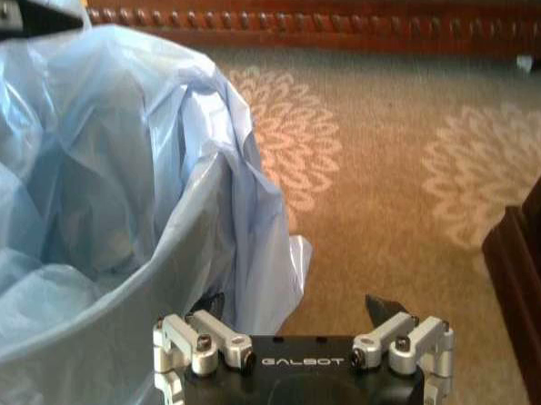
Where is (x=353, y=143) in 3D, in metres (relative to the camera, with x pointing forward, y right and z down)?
(0.607, 0.171, -0.091)

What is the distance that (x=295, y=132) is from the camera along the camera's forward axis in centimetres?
63.4

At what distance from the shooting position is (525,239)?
37.8cm

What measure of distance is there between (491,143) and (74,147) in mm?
703

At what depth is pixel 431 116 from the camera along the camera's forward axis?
0.642 m

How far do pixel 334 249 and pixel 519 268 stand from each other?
245 mm

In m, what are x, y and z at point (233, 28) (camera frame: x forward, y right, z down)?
(0.650, -0.081, -0.286)

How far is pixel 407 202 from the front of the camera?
518 millimetres

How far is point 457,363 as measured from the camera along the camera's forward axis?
0.371 m

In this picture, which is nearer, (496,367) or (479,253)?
(496,367)

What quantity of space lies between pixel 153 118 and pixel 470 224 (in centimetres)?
50.3

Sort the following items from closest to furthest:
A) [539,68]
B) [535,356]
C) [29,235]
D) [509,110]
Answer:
[29,235] → [535,356] → [509,110] → [539,68]

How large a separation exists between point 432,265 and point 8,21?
51.5 cm

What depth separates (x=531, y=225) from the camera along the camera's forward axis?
382 mm

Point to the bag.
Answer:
(120,182)

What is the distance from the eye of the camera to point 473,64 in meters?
0.750

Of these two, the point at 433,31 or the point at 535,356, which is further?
the point at 433,31

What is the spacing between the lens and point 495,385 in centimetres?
35.5
